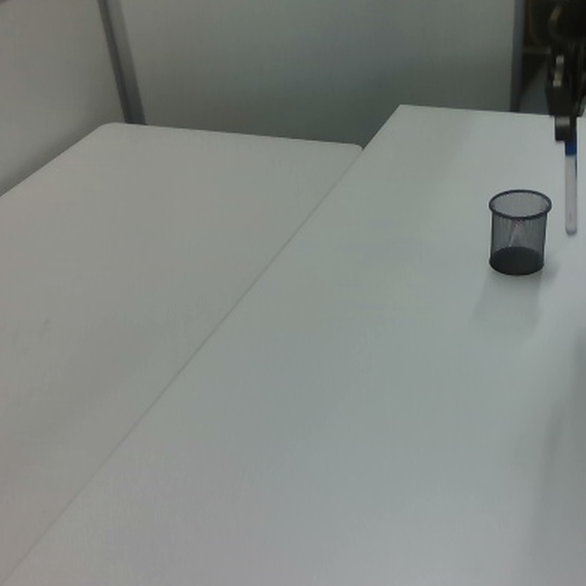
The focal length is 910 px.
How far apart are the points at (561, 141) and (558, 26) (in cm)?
15.0
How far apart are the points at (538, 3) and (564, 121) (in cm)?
14.6
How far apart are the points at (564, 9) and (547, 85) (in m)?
0.080
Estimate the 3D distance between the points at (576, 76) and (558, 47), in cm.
4.9
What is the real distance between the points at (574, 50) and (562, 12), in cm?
6.9
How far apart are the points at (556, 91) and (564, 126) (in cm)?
7.3
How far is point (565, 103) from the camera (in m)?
1.030
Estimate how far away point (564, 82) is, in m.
1.006
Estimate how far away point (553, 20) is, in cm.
99.0
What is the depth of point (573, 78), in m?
1.041
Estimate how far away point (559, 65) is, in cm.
101.7
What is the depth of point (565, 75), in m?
1.025
